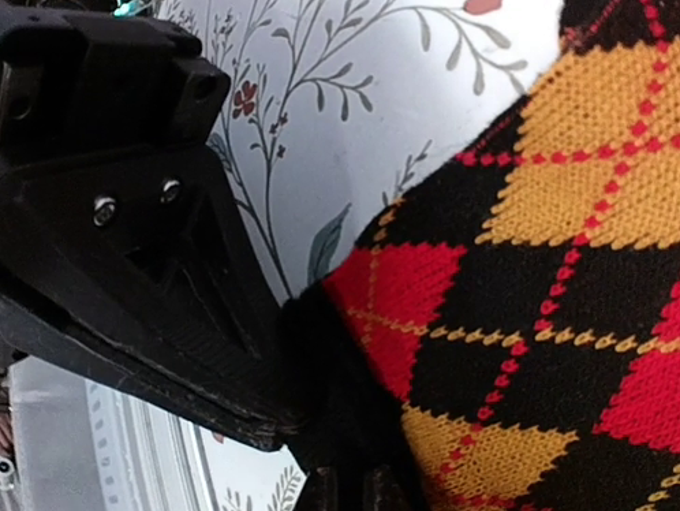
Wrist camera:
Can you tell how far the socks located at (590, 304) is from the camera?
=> 6.5 centimeters
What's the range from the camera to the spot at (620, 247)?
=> 6.3 centimeters
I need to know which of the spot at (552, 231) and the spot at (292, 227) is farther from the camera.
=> the spot at (292, 227)
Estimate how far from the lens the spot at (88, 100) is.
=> 9.4 centimeters
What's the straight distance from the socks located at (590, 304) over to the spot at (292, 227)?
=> 9.0 centimeters
